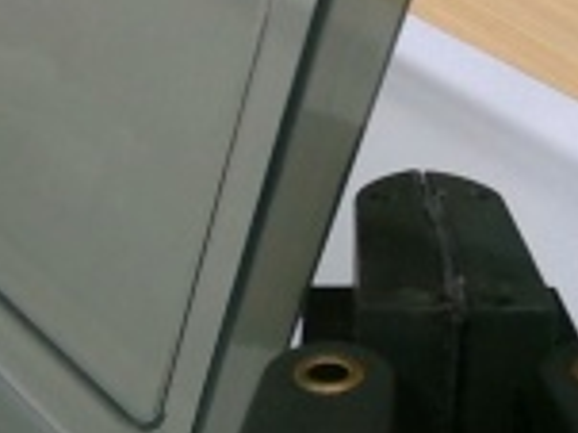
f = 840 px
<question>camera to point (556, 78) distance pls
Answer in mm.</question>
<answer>Maybe 256 millimeters.</answer>
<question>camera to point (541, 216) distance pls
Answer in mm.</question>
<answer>Maybe 190 millimeters.</answer>
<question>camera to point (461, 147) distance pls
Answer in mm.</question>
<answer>Maybe 204 millimeters.</answer>
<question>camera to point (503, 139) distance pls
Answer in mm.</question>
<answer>Maybe 206 millimeters.</answer>
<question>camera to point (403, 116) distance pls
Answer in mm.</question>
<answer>Maybe 211 millimeters.</answer>
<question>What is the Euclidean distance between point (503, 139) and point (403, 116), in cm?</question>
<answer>Looks like 2.6 centimeters.</answer>
